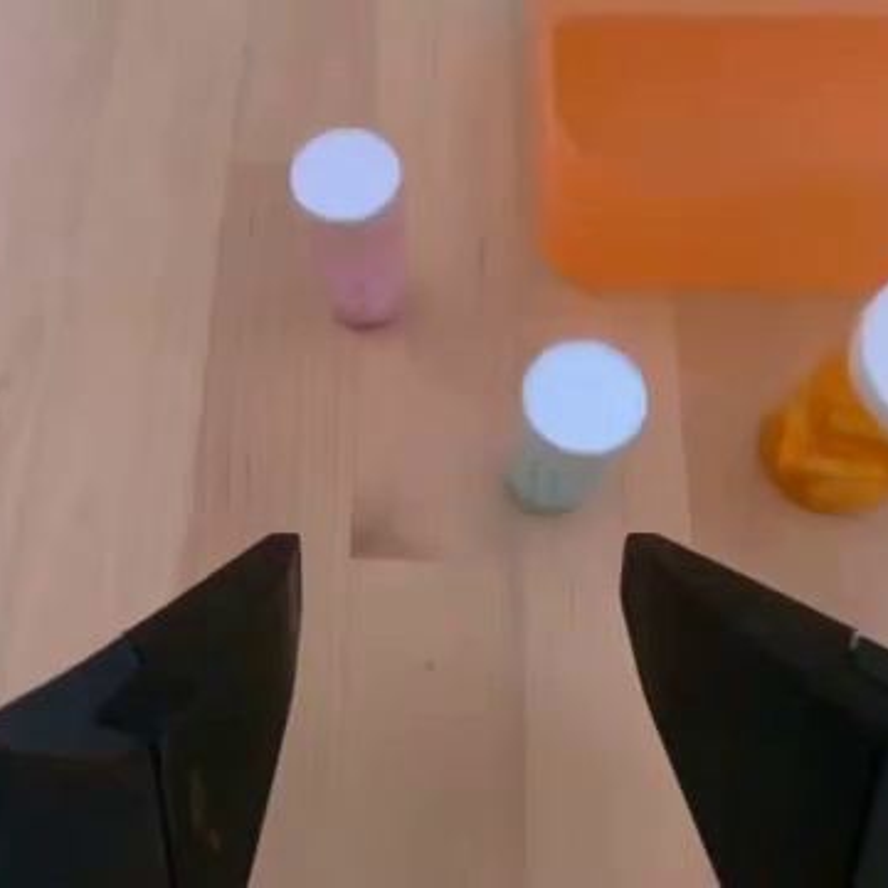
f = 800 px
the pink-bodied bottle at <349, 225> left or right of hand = Left.
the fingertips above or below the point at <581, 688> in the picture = Above.
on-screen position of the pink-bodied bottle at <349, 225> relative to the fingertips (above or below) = Above.
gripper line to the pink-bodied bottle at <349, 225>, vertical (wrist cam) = Up: 0.038 meters.
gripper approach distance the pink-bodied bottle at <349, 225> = 0.097 meters.
